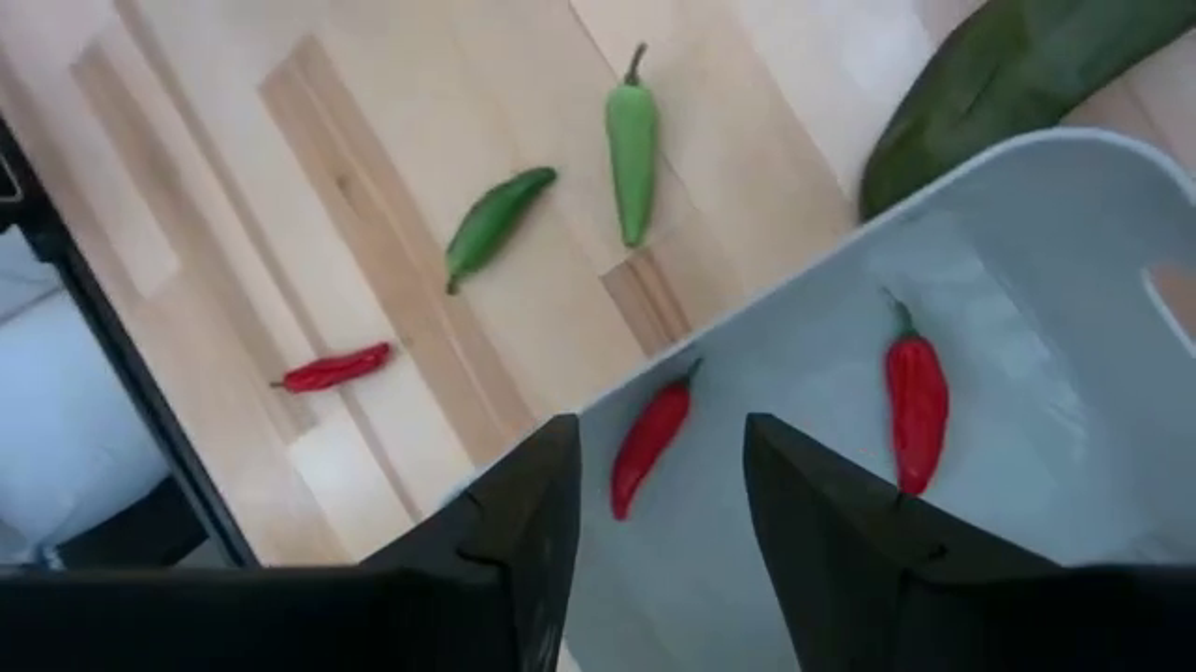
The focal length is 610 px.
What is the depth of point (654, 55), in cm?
20.8
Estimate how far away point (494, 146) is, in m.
0.231
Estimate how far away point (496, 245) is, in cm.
23.0
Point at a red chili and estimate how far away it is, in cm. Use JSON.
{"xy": [666, 411], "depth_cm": 21.1}
